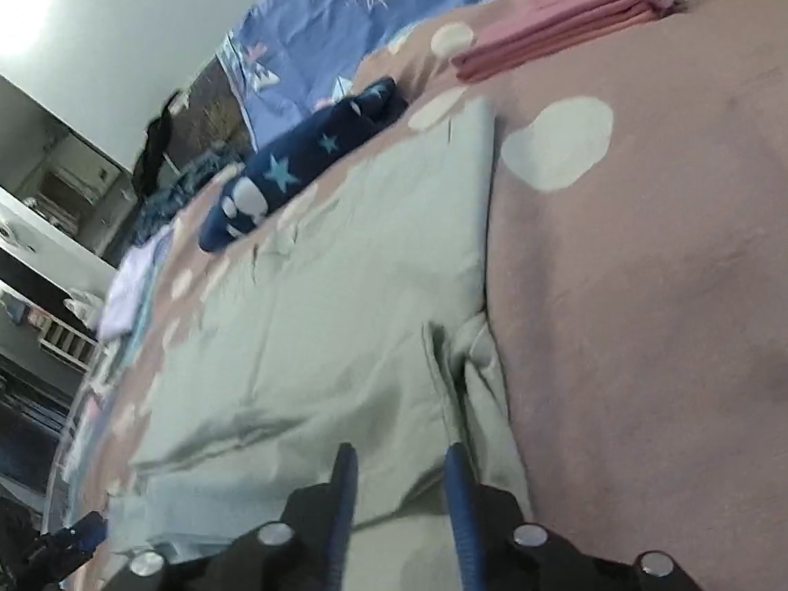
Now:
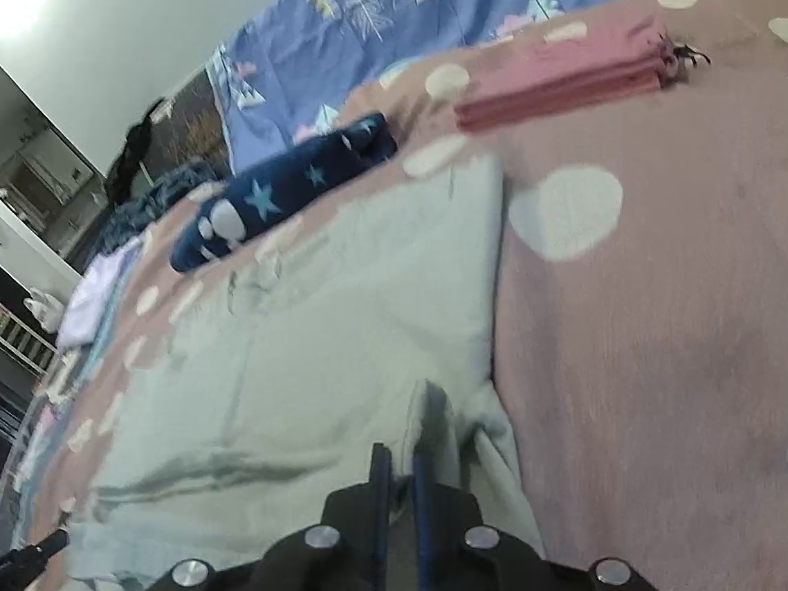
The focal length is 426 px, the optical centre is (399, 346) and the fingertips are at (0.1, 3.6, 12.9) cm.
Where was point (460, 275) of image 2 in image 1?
[454, 216]
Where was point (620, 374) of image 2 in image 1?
[612, 295]
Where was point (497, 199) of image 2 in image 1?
[488, 140]
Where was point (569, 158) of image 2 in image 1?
[562, 93]
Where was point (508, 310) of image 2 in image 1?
[498, 242]
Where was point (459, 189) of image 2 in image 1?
[455, 136]
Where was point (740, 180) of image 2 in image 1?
[731, 94]
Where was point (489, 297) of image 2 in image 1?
[481, 233]
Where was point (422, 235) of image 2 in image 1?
[422, 184]
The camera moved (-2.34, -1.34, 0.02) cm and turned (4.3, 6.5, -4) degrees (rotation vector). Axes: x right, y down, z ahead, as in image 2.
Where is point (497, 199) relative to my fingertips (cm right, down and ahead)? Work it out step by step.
Same point in image 1: (488, 140)
Lens distortion: too large to triangulate
Depth by eye ≈ 23.4 cm
Right of the camera ≈ 5.7 cm
Down from the camera ≈ -8.6 cm
From the fingertips = (right, down, depth) - fingertips = (5.7, -8.6, 23.4) - (0.1, 3.6, 12.9) = (5.6, -12.2, 10.5) cm
Would the fingertips close on that exact spot? no
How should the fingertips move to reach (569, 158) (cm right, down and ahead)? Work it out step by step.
Same point in image 1: (562, 93)
Lens distortion: too large to triangulate
Depth by eye ≈ 23.7 cm
Right of the camera ≈ 10.9 cm
Down from the camera ≈ -11.9 cm
From the fingertips = (right, down, depth) - fingertips = (10.9, -11.9, 23.7) - (0.1, 3.6, 12.9) = (10.8, -15.5, 10.8) cm
Would the fingertips close on that exact spot? no
